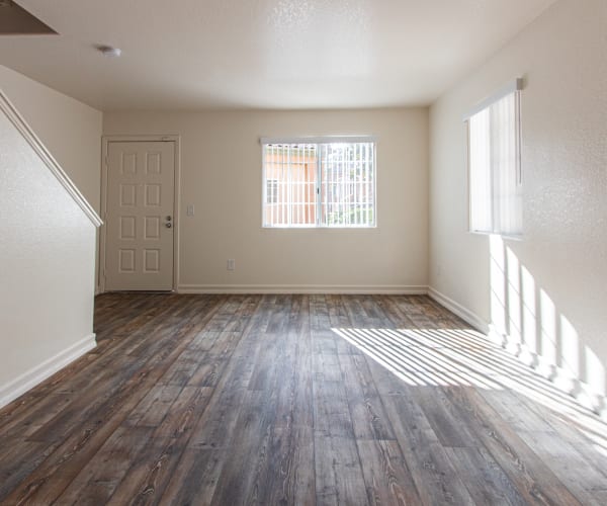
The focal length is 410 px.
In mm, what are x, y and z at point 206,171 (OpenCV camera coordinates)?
(-1293, -1090, 5469)

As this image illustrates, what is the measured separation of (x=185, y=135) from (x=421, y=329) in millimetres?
3889

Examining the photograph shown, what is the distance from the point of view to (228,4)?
269 cm

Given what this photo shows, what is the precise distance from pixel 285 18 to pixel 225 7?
1.39ft

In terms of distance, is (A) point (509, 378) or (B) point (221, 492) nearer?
(B) point (221, 492)

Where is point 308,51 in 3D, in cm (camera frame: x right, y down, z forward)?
(4, -169, 342)

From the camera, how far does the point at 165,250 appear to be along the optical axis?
18.0ft

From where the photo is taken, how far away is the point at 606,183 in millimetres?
2105

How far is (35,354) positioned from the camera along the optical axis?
2.45m

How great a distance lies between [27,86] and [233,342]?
134 inches

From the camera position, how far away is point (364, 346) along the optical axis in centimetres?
319

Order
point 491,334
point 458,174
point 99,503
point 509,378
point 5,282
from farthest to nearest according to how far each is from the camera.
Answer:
point 458,174, point 491,334, point 509,378, point 5,282, point 99,503

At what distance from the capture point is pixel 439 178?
16.2ft

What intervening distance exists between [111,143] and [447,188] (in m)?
4.36

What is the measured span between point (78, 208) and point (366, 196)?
3.59m

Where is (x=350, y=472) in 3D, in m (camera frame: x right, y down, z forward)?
(0.18, 0.85, 1.59)

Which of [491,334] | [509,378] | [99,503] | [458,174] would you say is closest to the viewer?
[99,503]

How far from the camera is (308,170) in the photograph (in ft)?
18.1

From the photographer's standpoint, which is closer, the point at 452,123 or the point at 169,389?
the point at 169,389

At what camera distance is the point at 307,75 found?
401 centimetres

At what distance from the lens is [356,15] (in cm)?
283

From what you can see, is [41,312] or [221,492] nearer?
[221,492]

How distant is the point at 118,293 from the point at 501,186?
15.4 ft
